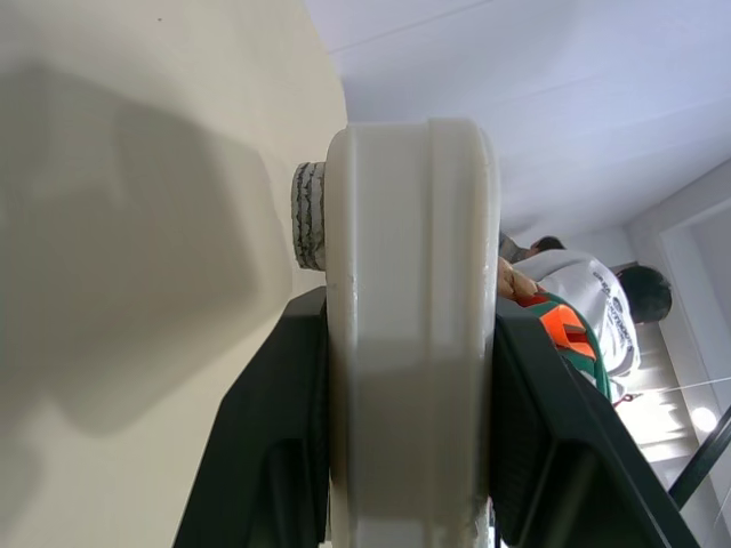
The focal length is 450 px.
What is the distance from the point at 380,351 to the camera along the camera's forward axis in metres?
0.069

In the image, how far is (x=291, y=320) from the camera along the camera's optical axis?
7.5cm

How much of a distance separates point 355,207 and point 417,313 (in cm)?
1.9

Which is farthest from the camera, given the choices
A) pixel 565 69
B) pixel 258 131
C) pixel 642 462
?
pixel 565 69

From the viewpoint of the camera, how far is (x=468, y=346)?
68 mm

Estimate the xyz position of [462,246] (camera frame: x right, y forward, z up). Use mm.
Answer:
(15, 68, 4)

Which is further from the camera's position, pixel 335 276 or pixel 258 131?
pixel 258 131

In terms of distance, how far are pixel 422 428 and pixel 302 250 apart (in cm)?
3.7

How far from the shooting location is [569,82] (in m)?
0.823

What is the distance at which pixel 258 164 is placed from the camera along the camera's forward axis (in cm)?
27.5

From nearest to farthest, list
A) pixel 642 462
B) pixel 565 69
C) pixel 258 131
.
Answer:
pixel 642 462 < pixel 258 131 < pixel 565 69

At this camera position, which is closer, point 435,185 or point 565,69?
point 435,185

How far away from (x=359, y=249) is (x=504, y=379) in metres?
0.029

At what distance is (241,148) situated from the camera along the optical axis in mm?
252

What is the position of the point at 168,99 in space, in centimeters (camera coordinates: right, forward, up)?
(-8.2, 18.6, 7.3)

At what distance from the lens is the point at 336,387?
70 mm

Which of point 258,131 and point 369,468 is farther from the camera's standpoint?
point 258,131

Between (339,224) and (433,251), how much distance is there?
15 mm

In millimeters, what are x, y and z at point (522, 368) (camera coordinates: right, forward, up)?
(22, 64, -13)

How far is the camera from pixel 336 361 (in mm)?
70

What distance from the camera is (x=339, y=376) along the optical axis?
0.070 m

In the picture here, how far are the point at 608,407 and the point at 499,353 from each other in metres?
0.016
